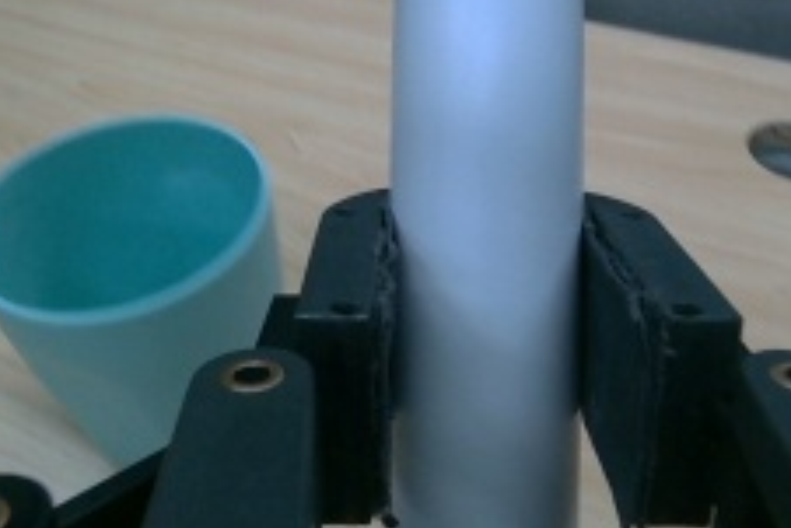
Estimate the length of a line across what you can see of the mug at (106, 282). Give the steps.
True size ≈ 8.3 cm
Edges: (18, 348), (263, 167)
Size in pixels = √((263 - 18)² + (348 - 167)²) = 305 px
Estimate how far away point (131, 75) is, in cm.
45.2
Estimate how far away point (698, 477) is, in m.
0.075
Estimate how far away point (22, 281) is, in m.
0.232
